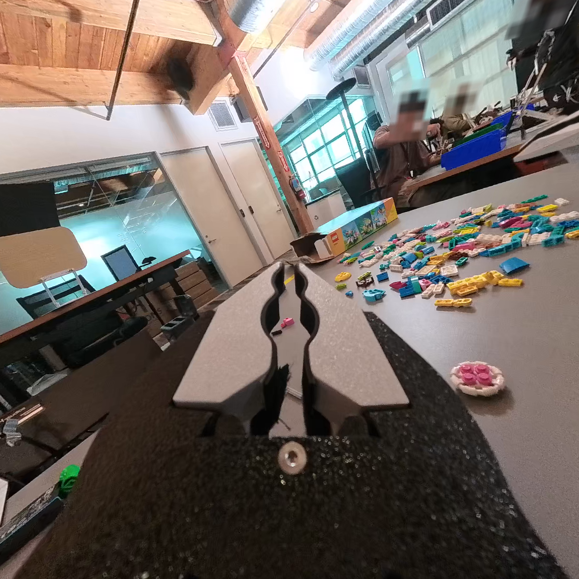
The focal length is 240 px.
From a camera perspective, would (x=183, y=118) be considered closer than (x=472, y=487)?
No

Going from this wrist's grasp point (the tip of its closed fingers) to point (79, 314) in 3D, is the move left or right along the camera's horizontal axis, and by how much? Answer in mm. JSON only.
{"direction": "left", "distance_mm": 1169}

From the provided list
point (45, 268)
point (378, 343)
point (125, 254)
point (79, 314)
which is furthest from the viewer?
point (125, 254)

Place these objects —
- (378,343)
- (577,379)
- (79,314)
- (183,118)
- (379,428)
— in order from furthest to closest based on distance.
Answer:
(183,118), (79,314), (577,379), (378,343), (379,428)

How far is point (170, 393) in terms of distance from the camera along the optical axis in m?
0.07

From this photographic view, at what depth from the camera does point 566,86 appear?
6.930 ft

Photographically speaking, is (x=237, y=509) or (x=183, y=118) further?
(x=183, y=118)

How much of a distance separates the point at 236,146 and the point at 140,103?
5.444ft

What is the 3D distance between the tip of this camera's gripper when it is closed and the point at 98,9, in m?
3.70

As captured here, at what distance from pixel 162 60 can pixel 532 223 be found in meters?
5.02

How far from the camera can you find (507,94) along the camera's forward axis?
14.965 ft

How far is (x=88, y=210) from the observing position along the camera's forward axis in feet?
10.40

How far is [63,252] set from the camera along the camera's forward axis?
1.27 metres

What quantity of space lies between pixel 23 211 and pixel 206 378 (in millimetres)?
1625

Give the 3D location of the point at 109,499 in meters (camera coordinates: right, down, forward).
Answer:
(-0.035, 0.041, 0.047)

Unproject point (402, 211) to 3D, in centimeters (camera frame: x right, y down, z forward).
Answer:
(92.9, -64.5, 200.3)

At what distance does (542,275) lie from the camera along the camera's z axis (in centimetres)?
22.8

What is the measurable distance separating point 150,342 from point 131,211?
3.83 m

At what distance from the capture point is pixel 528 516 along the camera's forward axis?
0.331ft

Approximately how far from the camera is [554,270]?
226mm

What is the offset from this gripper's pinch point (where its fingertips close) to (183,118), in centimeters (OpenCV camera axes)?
(-176.1, -283.0, 389.4)

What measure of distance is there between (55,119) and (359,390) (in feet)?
14.97

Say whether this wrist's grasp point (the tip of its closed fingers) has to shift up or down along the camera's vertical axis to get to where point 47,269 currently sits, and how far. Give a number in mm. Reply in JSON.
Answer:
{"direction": "up", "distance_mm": 83}

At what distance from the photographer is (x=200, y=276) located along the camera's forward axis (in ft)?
13.40

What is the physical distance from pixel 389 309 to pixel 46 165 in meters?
4.21

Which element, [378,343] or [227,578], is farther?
[378,343]

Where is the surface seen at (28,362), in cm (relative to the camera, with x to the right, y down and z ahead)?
(-297.4, 82.6, 276.8)
